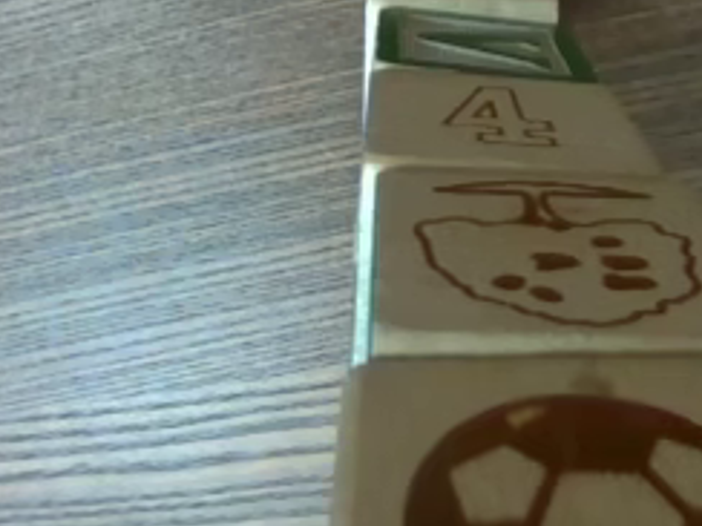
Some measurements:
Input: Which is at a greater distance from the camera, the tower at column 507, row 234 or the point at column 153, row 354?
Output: Farther: the point at column 153, row 354
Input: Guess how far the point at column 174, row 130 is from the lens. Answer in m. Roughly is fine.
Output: Roughly 0.19 meters.
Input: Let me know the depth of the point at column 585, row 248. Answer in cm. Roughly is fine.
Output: Around 7 centimeters.
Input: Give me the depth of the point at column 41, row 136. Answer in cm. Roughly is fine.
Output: It's 19 centimeters away.
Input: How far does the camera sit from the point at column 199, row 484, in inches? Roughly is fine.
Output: Maybe 9 inches.
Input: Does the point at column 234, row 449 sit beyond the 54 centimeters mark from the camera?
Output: No.
